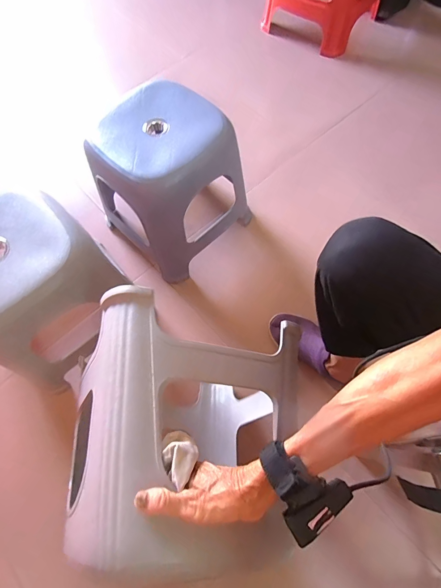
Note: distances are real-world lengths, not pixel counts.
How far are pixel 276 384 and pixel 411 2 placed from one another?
1591mm

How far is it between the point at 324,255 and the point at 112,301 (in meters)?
0.266

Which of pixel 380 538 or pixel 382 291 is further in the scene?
pixel 380 538

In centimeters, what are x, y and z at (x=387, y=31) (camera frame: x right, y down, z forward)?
(62.8, -98.7, 122.1)

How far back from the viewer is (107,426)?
0.351 metres

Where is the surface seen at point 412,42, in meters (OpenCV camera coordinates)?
(0.722, -0.944, 1.219)

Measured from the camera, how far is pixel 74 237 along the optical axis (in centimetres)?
54.4

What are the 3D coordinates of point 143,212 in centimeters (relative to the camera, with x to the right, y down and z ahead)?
(-15.2, -16.0, 63.8)

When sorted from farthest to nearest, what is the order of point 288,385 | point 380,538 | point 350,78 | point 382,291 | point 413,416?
point 350,78 > point 380,538 > point 288,385 > point 382,291 > point 413,416

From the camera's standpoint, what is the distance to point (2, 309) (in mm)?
505

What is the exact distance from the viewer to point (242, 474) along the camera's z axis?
0.312 m

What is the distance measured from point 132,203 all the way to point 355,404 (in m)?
0.526

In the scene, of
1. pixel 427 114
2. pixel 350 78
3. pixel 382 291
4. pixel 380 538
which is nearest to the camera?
pixel 382 291

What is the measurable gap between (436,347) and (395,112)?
3.525ft

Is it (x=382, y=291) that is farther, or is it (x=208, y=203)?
(x=208, y=203)

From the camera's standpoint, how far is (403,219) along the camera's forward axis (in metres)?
1.025

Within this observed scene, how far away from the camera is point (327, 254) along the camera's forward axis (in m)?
0.373

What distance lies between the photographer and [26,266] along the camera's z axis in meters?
0.530

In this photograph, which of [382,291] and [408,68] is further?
[408,68]

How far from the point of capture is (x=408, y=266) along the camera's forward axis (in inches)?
13.11

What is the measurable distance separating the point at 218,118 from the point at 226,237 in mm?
306

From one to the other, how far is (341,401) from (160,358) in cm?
20.0

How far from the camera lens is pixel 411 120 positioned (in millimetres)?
1048
